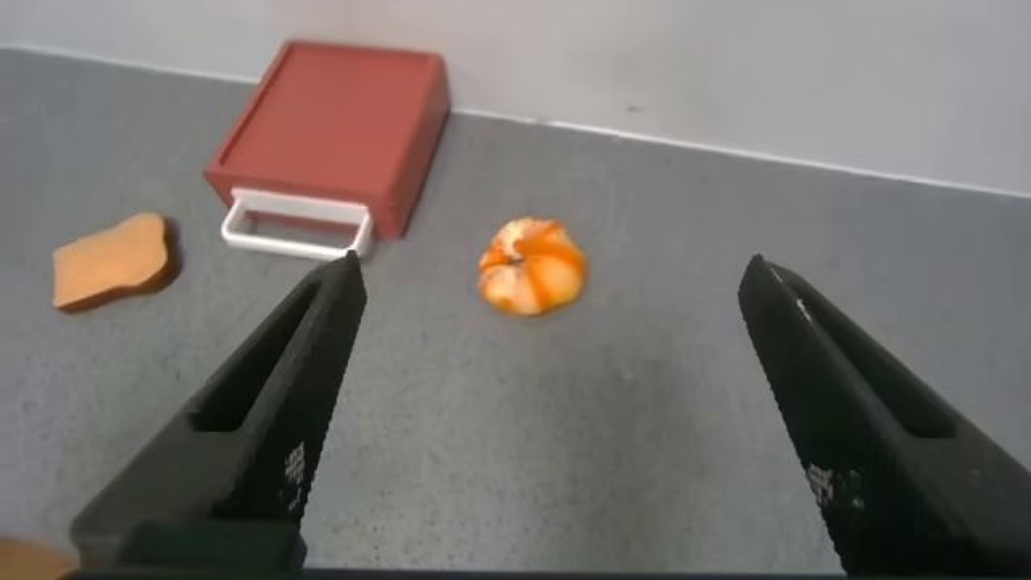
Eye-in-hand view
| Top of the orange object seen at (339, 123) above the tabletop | 7.9 centimetres |
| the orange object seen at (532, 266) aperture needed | 10.6 centimetres |
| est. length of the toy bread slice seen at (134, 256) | 11.7 centimetres |
